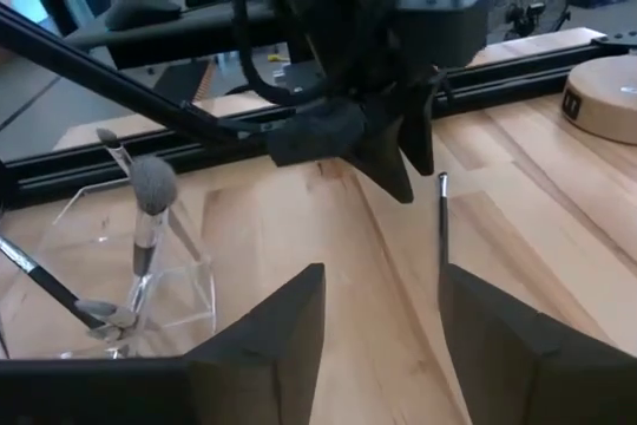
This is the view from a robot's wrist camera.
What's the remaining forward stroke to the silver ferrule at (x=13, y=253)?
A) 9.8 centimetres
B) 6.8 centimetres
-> B
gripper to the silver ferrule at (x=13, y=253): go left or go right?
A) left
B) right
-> A
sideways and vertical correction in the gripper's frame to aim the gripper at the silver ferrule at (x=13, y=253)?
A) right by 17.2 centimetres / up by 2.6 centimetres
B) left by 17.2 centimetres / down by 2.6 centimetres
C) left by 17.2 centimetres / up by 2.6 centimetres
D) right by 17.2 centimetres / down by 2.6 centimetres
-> B
